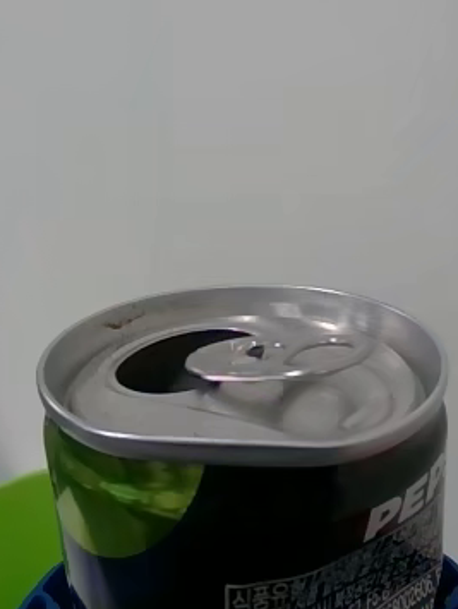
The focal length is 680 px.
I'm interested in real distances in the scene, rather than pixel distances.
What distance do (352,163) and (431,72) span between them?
44mm

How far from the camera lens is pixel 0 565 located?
17.06 inches

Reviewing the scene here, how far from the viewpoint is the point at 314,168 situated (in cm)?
25.6

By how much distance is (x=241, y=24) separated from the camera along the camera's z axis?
0.269 metres

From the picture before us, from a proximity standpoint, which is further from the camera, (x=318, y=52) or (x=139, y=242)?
(x=139, y=242)

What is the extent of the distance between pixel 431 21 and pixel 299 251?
102 millimetres

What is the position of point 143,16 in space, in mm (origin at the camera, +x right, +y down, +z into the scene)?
(-40, -136, 324)

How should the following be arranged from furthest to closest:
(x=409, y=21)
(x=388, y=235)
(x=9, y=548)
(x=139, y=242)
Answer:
(x=9, y=548)
(x=139, y=242)
(x=388, y=235)
(x=409, y=21)

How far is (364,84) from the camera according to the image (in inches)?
8.96

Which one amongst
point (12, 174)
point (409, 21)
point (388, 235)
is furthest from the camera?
point (12, 174)

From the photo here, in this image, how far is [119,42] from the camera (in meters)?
0.347

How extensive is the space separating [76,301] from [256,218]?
235 millimetres

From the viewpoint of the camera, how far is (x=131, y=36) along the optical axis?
1.105ft

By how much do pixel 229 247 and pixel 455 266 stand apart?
12.3 centimetres

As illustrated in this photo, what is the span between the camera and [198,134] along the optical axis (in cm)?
31.3

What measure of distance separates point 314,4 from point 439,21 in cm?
5.3

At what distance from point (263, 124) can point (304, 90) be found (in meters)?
0.028

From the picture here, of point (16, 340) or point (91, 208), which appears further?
point (16, 340)

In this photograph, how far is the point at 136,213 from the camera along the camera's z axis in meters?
0.380

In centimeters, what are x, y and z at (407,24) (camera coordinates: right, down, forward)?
(5.5, -8.6, 20.9)

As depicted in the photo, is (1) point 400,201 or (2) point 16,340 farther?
(2) point 16,340

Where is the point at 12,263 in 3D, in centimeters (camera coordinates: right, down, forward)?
(-18.5, -3.5, 58.5)

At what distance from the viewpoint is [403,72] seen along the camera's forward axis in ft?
0.703
